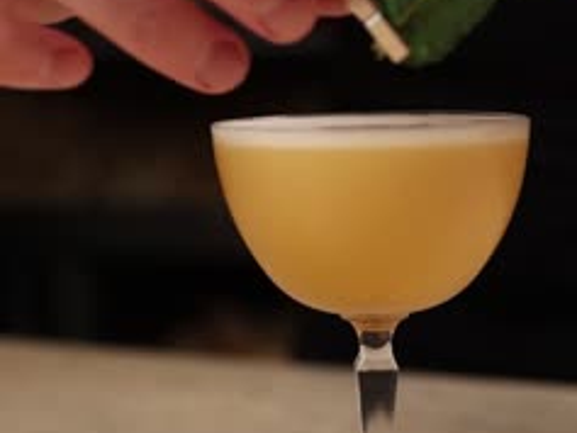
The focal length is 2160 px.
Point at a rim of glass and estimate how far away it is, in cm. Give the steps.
Pixel: (366, 122)
Opposite edges: (210, 125), (529, 117)
Span in the image = √((529 - 210)² + (125 - 117)²) = 319 px
Physical span ≈ 9.0 cm
Distance = focal length × physical span / span in the image = 2160 × 9.0 / 319 = 60.9 cm
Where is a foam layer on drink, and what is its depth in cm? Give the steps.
Pixel: (373, 130)
Opposite edges: (215, 132), (527, 125)
Span in the image = √((527 - 215)² + (132 - 125)²) = 312 px
Physical span ≈ 8.6 cm
Distance = focal length × physical span / span in the image = 2160 × 8.6 / 312 = 59.5 cm
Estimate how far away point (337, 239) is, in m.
0.61
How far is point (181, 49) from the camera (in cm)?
61.4
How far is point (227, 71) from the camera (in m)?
0.62
